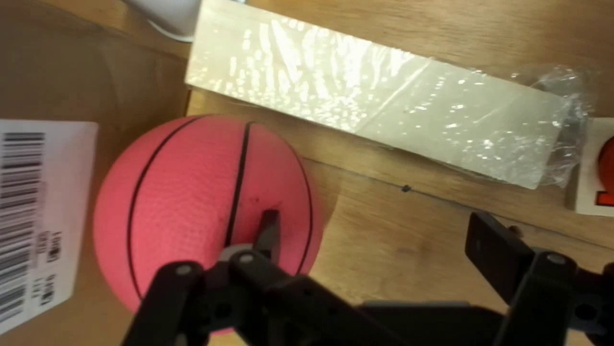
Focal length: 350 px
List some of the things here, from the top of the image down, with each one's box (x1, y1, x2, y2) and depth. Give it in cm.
- brown cardboard box: [0, 0, 188, 346], 15.2 cm
- plastic-wrapped white box: [186, 0, 574, 189], 19.4 cm
- pink basketball: [94, 116, 323, 311], 15.3 cm
- plastic-wrapped white box: [0, 120, 97, 334], 16.0 cm

